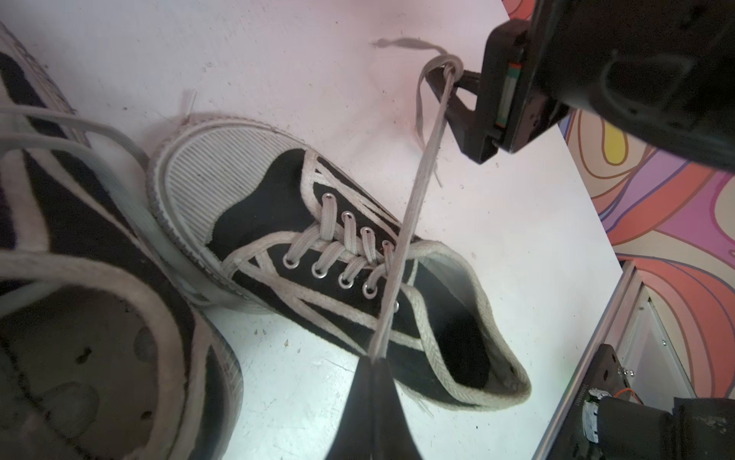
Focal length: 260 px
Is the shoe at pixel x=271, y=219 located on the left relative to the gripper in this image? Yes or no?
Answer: yes
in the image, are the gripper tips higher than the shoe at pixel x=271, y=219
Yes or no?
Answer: no
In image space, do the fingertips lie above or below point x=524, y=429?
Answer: above
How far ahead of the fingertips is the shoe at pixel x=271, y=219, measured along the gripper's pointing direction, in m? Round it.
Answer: 0.07 m
